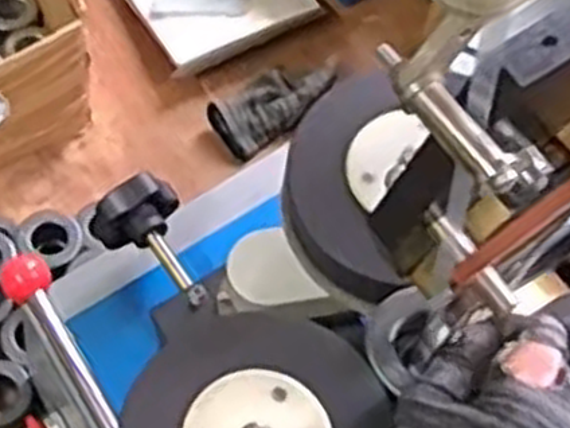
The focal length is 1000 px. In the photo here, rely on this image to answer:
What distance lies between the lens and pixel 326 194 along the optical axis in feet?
1.792

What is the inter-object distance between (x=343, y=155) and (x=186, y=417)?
0.546 ft

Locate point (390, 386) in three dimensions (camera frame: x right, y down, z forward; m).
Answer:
(0.048, 0.081, 0.486)

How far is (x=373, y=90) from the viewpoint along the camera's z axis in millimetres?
556

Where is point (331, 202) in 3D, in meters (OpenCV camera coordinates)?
(0.023, -0.006, 0.544)

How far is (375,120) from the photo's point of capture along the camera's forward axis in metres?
0.550

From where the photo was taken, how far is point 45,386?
0.864m

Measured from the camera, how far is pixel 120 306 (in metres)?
0.747

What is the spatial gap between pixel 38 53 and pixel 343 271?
18.70 inches

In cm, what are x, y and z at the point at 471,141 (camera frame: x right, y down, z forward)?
(5.1, -2.0, 28.9)

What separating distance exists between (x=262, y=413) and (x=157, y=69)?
2.277 feet

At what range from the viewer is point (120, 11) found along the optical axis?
1134 mm

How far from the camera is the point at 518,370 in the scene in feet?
1.440

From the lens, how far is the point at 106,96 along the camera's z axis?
1076 mm

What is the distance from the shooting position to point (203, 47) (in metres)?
1.073
